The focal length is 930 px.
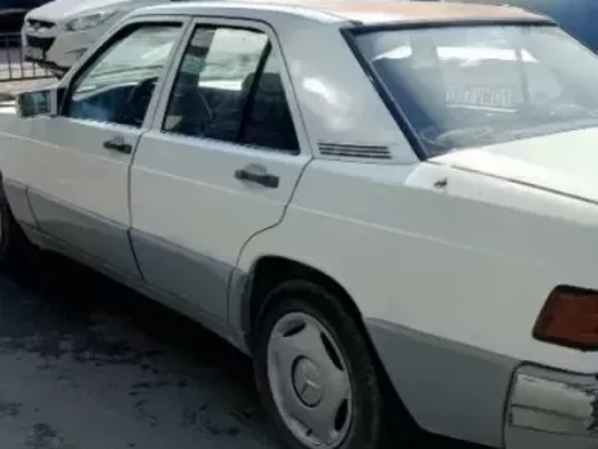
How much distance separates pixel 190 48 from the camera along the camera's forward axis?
3996mm

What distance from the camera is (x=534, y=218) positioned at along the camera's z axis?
2.57 metres

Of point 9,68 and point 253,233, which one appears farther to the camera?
point 9,68

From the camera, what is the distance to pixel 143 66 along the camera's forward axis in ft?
14.3

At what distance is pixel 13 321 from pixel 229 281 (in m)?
1.86

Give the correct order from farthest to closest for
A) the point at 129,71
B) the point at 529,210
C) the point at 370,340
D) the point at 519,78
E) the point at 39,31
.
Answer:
the point at 39,31
the point at 129,71
the point at 519,78
the point at 370,340
the point at 529,210

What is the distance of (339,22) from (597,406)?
5.51 feet

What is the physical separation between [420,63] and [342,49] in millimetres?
308

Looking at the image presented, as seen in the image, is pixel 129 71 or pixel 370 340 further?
pixel 129 71

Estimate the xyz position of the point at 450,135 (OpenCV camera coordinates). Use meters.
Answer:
(0.51, -0.30, 3.10)

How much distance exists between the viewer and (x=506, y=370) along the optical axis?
266cm

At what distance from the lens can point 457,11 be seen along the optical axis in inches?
154

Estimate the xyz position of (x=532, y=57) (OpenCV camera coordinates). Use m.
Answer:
(0.98, -0.70, 3.80)

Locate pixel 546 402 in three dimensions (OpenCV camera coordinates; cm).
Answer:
(69, 50, 257)

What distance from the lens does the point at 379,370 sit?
3.08m

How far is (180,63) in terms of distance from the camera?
4.04 m

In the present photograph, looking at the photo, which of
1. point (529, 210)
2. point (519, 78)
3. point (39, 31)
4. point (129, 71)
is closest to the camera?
point (529, 210)

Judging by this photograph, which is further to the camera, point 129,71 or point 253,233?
point 129,71

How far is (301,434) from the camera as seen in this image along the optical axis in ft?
11.3

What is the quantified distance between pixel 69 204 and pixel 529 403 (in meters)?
2.82

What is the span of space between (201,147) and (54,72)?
10.1 meters

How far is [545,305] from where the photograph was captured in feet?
8.39

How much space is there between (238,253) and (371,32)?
0.97 metres
